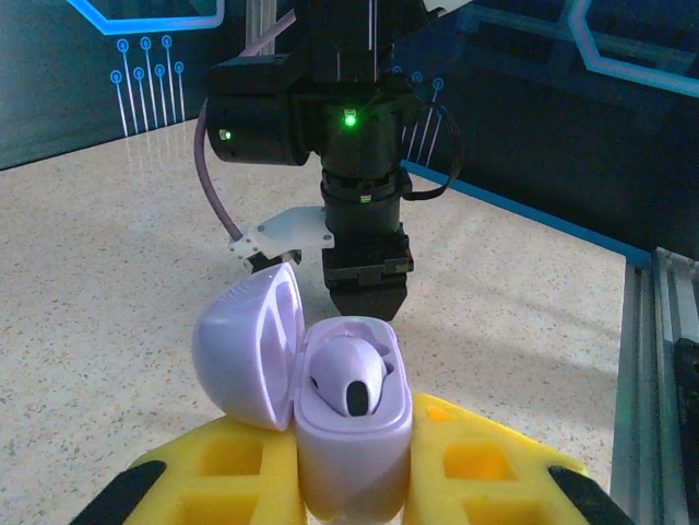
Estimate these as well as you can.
Q1. What is the Euclidean distance between the point at <591, 61> and the pale purple charging case @ <355, 438>, in inches?
A1. 25.6 inches

Q2. Give the depth of the point at <654, 476> relative to the camera. [inches]
A2. 12.9 inches

Q3. Tell me the distance from the viewpoint to the pale purple charging case @ <355, 438>. [inches]
A3. 2.5 inches

Q4. camera distance: the point at <591, 61> less than the point at <139, 365>? Return a boolean.
A4. False

Q5. How far off is the point at <156, 226> from whoever took this picture, in inches?
A5. 18.5 inches

Q6. please estimate depth for the point at <34, 236>
[inches]
A6. 16.8 inches

